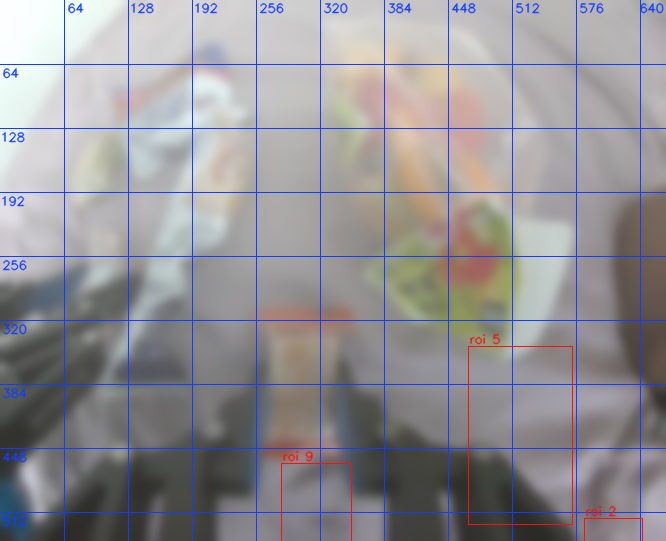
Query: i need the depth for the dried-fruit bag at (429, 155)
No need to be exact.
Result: 8 cm.
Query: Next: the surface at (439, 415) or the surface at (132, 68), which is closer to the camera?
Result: The surface at (439, 415).
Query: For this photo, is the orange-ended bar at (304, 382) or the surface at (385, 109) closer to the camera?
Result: The surface at (385, 109).
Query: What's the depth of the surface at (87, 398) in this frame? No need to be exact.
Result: 12 cm.
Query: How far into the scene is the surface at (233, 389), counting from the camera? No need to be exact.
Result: 12 cm.
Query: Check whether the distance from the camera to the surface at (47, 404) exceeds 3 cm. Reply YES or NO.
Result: YES.
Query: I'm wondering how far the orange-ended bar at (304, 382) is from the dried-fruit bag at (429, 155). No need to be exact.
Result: 8 cm.
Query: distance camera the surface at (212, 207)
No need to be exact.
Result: 12 cm.
